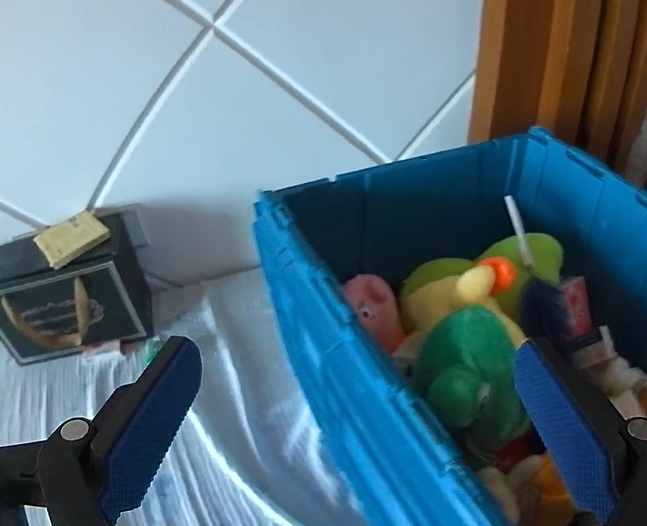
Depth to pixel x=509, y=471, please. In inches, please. I'd say 10.4 inches.
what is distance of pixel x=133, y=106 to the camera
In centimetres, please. That's 54.9 centimetres.
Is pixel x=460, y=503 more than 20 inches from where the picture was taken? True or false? false
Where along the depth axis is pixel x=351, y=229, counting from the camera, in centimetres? Maybe 48.2 centimetres.
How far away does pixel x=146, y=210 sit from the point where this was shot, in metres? 0.658 metres or so.
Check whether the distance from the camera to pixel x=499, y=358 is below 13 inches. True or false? true
